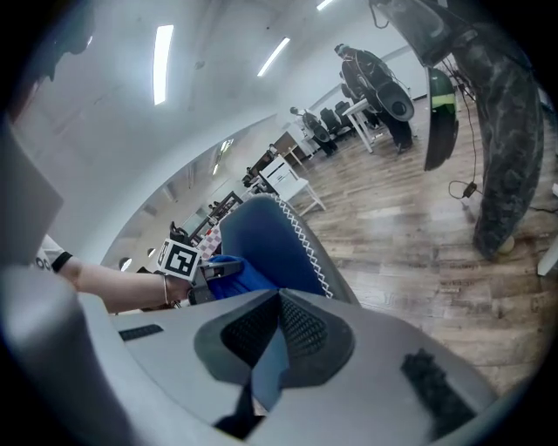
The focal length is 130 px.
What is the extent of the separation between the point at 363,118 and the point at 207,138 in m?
4.339

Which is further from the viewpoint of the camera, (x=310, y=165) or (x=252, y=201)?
(x=310, y=165)

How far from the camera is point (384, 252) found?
74.1 centimetres

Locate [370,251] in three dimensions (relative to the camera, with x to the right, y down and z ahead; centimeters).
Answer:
(64.0, 19.9, 81.7)

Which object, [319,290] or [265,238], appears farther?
[265,238]

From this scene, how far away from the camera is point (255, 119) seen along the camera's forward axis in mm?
3423

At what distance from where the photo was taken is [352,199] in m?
1.354

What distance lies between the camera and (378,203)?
3.433 ft

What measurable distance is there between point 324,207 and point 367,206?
0.530 metres

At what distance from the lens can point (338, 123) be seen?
341.1 centimetres

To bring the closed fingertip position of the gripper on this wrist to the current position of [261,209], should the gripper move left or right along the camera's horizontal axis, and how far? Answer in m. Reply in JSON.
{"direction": "left", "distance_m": 0.026}

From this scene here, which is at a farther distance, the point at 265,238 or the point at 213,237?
the point at 213,237

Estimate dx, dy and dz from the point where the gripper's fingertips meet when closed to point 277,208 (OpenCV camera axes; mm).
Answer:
(2, -75, 84)

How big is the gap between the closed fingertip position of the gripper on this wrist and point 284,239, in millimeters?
89

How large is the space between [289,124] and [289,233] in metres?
5.547

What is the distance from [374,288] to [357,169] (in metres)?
1.718

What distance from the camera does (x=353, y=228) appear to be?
1.073 metres

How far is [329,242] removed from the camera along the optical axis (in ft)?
3.845

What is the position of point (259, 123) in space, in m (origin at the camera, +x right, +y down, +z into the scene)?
(-0.722, -3.312, 3.663)

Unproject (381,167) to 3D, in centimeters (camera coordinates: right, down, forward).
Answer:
(126.4, -70.6, 133.9)

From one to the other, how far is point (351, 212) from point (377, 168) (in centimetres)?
80.3

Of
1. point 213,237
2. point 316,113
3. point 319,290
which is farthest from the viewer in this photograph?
point 316,113

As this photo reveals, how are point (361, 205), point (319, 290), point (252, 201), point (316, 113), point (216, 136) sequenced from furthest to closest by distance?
1. point (316, 113)
2. point (216, 136)
3. point (361, 205)
4. point (252, 201)
5. point (319, 290)

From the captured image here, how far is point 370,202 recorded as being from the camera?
1.132m

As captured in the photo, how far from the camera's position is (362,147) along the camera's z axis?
2.129 meters

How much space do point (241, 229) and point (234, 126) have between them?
4028 millimetres

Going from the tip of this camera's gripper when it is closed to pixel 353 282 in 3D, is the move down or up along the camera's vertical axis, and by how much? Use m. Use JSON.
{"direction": "down", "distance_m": 0.340}
